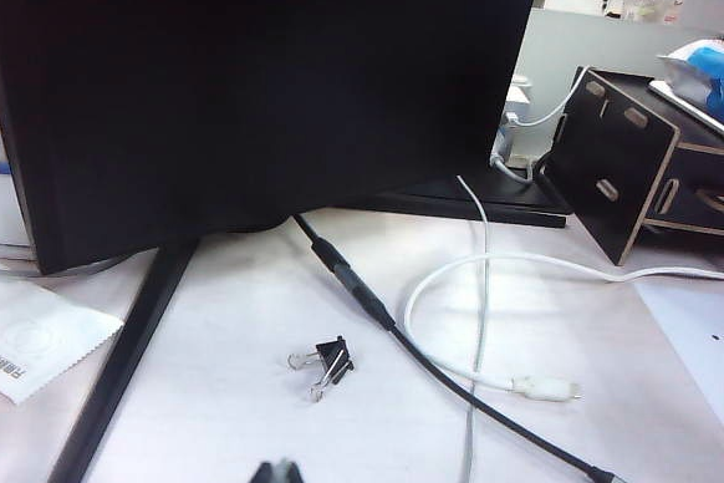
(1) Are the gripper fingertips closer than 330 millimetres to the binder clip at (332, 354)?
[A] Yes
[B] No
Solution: A
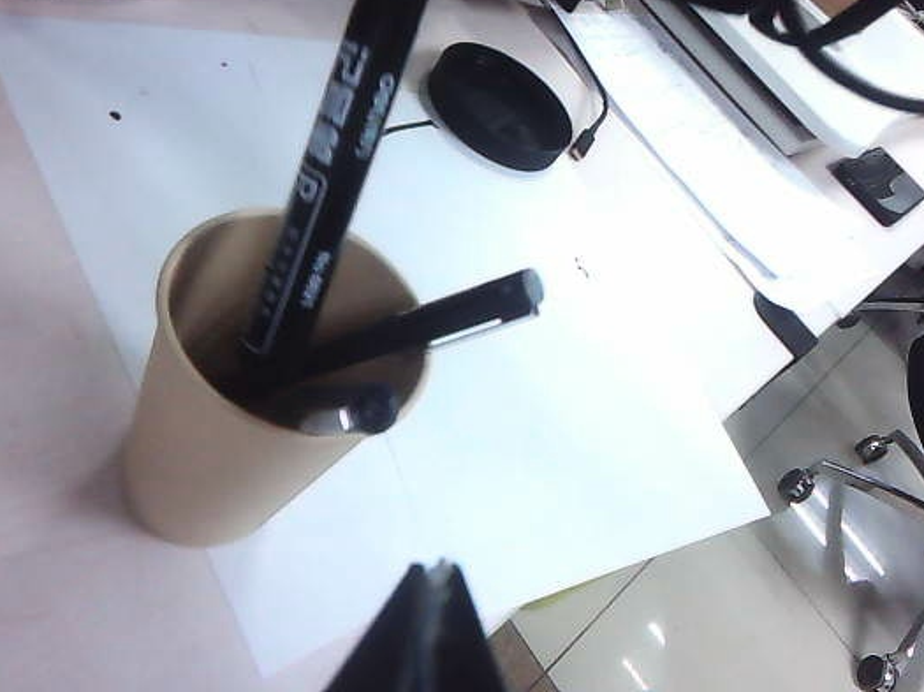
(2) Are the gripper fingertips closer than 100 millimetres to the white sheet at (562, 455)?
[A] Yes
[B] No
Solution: B
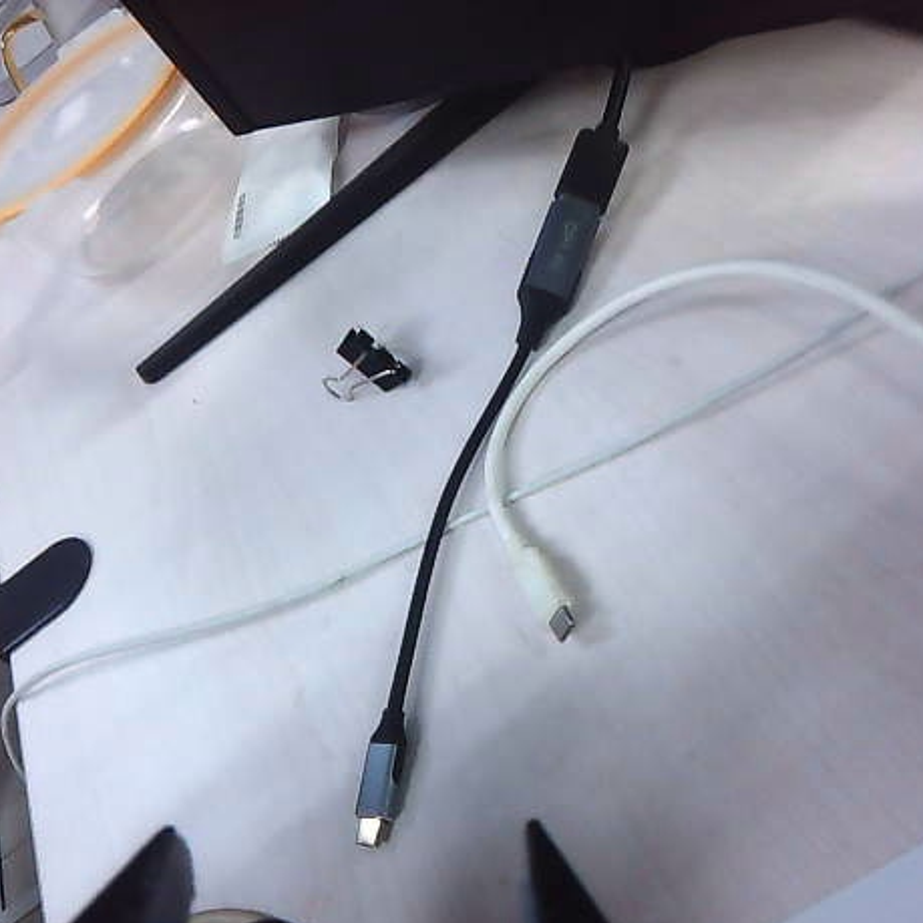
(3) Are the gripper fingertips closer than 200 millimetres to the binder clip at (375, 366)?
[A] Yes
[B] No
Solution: B
